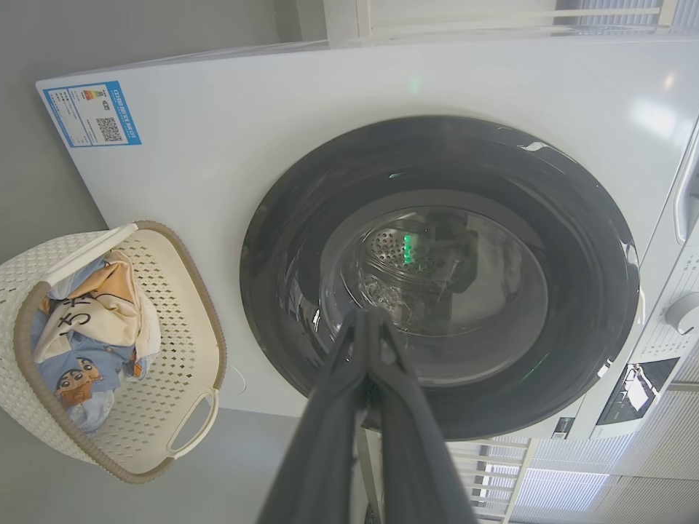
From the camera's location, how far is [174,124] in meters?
0.374

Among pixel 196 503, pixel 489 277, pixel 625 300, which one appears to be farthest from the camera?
pixel 196 503

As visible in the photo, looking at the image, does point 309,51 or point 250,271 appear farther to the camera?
point 250,271

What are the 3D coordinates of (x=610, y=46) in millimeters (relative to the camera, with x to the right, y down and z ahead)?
(208, -173, 262)

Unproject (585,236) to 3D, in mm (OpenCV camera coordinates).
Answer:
(230, -24, 331)

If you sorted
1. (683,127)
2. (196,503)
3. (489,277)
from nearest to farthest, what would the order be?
(683,127) → (489,277) → (196,503)

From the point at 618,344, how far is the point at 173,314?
56.9cm

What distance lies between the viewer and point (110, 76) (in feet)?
1.175

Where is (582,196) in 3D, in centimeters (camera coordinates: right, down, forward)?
(21.2, -6.0, 30.9)

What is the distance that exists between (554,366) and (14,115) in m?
0.670

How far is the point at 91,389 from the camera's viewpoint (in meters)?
0.421

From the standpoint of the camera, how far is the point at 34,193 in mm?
408

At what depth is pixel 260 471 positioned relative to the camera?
3.209 feet

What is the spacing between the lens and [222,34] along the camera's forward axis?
707 millimetres

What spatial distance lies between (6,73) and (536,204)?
21.72 inches

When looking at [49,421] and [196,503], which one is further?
[196,503]

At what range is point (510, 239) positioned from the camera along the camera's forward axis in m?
0.394

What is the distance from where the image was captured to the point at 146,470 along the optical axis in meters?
0.422

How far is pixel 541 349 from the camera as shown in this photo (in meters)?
0.436

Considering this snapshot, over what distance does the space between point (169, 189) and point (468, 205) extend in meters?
0.336

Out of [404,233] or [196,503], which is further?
[196,503]

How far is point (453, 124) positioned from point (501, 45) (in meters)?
0.074

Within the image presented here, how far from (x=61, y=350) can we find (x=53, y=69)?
0.316 m
